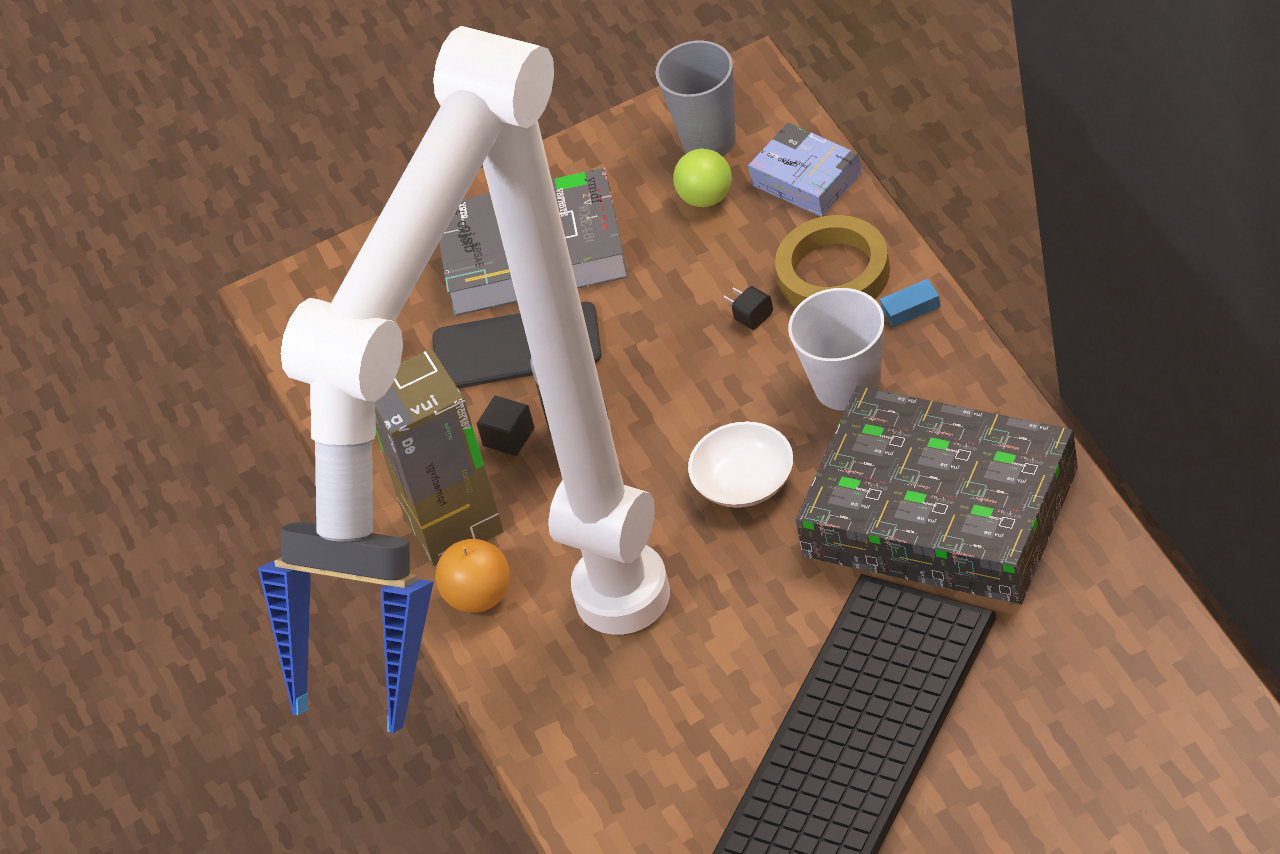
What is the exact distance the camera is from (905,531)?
362.7 centimetres

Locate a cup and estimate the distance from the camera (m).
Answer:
(699, 94), 3.947 m

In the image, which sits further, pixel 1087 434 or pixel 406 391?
pixel 1087 434

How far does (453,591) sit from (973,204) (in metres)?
1.477

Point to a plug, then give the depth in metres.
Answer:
[751, 307], 3.862 metres

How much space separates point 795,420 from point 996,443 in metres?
0.218

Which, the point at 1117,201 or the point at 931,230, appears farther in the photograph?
the point at 931,230

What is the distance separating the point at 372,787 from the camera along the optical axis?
14.965 feet

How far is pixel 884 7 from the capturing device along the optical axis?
5214mm

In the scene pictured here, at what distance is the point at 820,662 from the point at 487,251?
0.597m

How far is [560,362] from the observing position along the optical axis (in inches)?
134.58

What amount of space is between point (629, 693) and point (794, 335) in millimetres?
378

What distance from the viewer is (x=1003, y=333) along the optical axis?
483.7 centimetres

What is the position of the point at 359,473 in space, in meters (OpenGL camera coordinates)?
(-0.219, -0.036, -3.198)

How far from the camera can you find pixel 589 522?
357.8cm

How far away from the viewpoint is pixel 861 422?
12.186 feet

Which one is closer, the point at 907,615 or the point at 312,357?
the point at 312,357

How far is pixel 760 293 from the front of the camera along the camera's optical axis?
12.704 ft

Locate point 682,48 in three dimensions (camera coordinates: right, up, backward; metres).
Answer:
(0.041, 0.369, -3.995)
